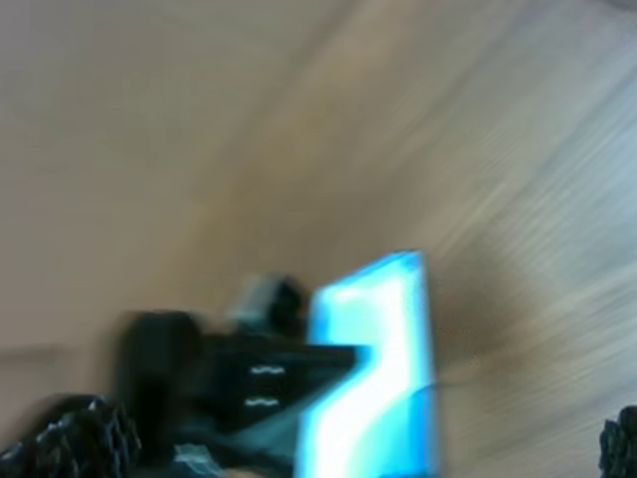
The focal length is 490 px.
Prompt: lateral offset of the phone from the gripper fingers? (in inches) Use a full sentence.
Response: Measured sideways from the fingers, the position of the phone is 0.2 inches left.

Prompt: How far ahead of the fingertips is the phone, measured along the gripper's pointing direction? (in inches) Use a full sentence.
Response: Along the gripper's pointing direction, the phone lies ahead of the fingertips by 4.3 inches.

